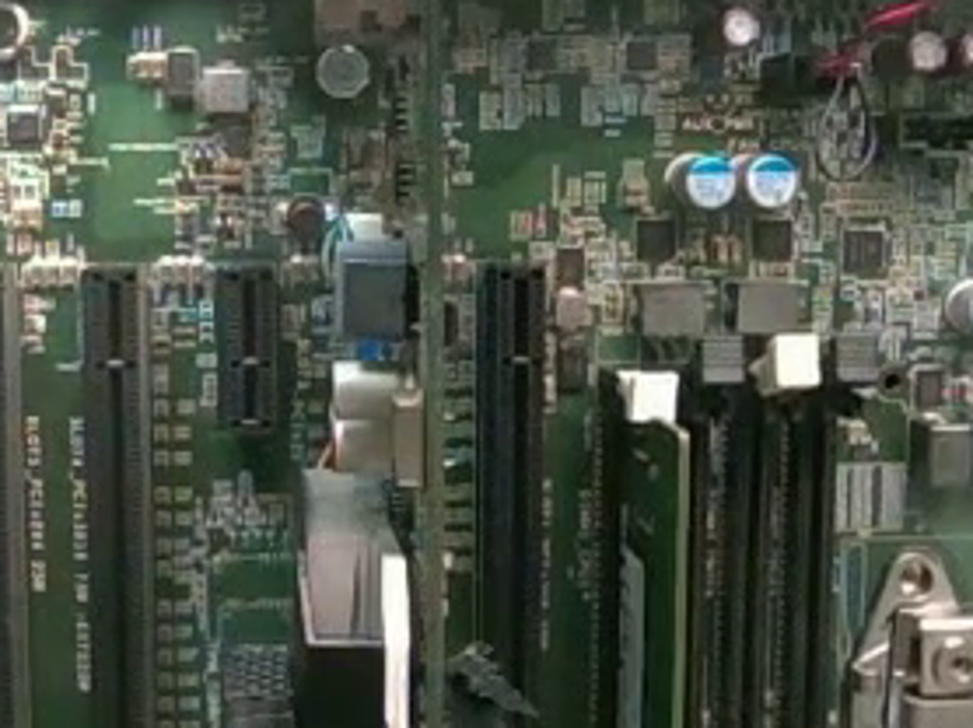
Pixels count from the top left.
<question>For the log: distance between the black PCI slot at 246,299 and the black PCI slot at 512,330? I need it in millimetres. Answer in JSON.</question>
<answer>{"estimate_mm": 42}</answer>
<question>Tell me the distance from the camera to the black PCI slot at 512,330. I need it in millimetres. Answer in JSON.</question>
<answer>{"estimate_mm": 215}</answer>
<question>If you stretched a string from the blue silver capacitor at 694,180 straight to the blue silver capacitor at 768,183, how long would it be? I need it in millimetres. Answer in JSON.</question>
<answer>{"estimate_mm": 11}</answer>
